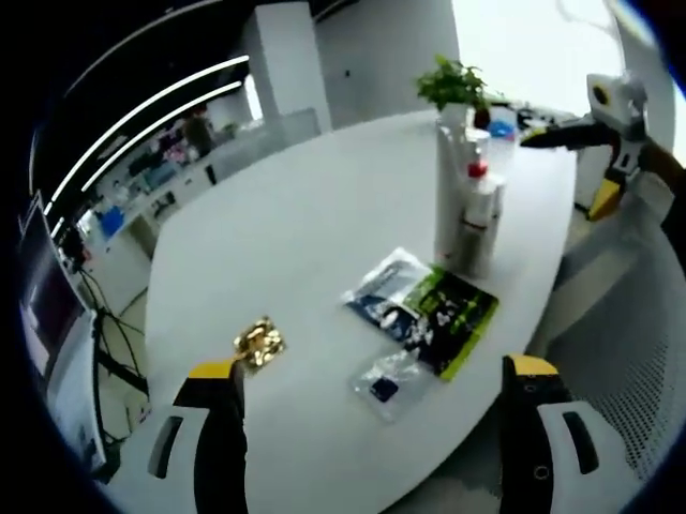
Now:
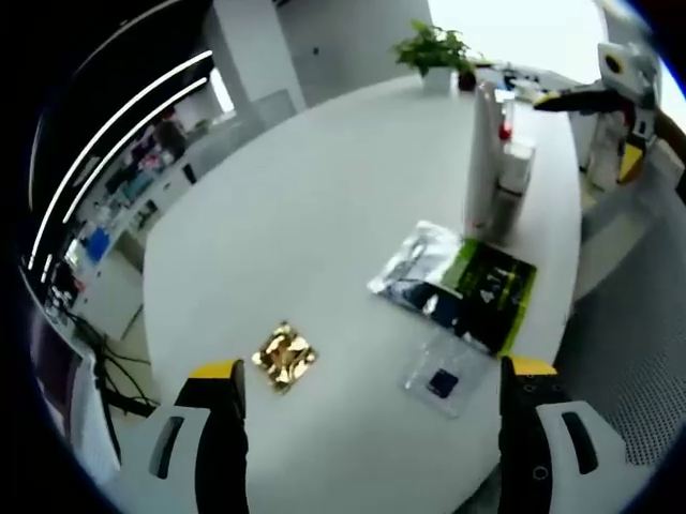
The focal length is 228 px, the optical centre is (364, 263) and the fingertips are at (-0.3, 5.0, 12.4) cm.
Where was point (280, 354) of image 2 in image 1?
[256, 341]
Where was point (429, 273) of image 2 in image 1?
[394, 293]
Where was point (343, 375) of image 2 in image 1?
[303, 368]
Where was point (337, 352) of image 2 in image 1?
[302, 349]
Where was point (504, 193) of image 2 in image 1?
[469, 226]
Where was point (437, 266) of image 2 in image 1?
[403, 288]
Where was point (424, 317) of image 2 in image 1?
[382, 330]
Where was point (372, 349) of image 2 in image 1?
[332, 351]
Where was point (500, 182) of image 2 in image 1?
[464, 216]
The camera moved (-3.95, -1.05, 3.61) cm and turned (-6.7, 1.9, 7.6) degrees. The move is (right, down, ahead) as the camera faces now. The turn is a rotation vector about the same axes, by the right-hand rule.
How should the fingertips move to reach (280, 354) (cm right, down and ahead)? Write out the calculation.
Match in image 1: (256, 341)
Lens distortion: too large to triangulate
Estimated depth: about 21.9 cm
Right of the camera: about -9.0 cm
Down from the camera: about 9.7 cm
From the fingertips = (right, down, depth) - fingertips = (-9.0, 9.7, 21.9) - (-0.3, 5.0, 12.4) = (-8.7, 4.7, 9.5) cm
Would the fingertips close on that exact spot? no
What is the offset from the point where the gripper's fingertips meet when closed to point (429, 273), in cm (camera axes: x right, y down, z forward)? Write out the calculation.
Match in image 1: (394, 293)
Lens distortion: small
With the camera's turn undone = (394, 293) rotated by (6.7, -1.9, -7.6) degrees = (388, 263)
Disparity in x = 388 - 429 = -41 px
Pixels from centre = 388 - 364 = 24 px
Depth = (focal length * move right - pixels from centre * move ahead) / disparity = (228 * (-3.95) - 24 * 3.61) / (-41) = (-900.6 - 86.64) / (-41) = -987.24 / (-41) = 24.1 cm
Right of the camera: about 7.1 cm
Down from the camera: about 1.1 cm
From the fingertips = (right, down, depth) - fingertips = (7.1, 1.1, 24.1) - (-0.3, 5.0, 12.4) = (7.4, -3.9, 11.7) cm
Would the fingertips close on that exact spot? no
